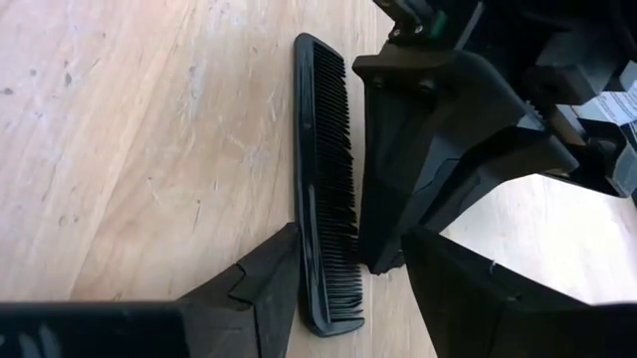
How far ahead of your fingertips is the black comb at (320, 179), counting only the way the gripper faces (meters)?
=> 0.016
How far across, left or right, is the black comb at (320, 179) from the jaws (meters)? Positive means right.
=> -0.010
